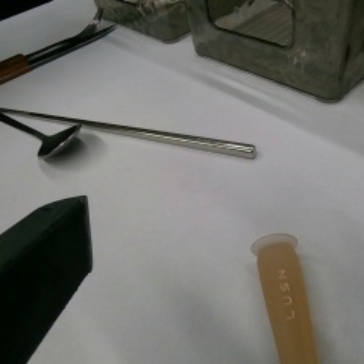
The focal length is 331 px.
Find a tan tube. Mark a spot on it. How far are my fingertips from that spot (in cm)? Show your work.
Where the fingertips would meet: pixel (241, 201), depth: about 11.2 cm
Tan tube: pixel (288, 303), depth: about 12.6 cm
Forward = object depth - fingertip depth = 12.6 - 11.2 = 1.4 cm
Right of the fingertips: about 1.9 cm
Down from the fingertips: about 4.0 cm
Distance = sqrt(forward^2 + right^2 + down^2) = sqrt(1.4^2 + 1.9^2 + 4.0^2) = 4.6 cm
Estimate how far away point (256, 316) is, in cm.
13.9
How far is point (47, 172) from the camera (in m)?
0.227
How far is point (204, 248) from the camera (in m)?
0.165
